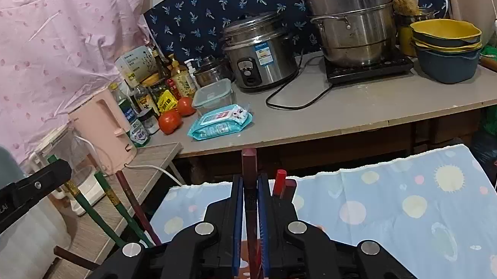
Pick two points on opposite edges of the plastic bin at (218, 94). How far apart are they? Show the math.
Real size ≈ 14.9 cm
Edge pixels: (192, 105), (232, 90)
Size in pixels = √((232 − 192)² + (105 − 90)²) = 43 px
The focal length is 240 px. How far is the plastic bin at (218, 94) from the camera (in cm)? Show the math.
Depth = focal length × real size / size in pixels = 240 × 14.9 / 43 = 83.2 cm
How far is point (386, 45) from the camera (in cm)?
60.4
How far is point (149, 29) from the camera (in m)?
1.134
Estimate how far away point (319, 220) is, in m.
0.351
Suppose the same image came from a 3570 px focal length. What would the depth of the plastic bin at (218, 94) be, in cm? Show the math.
Depth = focal length × real size / size in pixels = 3570 × 14.9 / 43 = 1237.0 cm
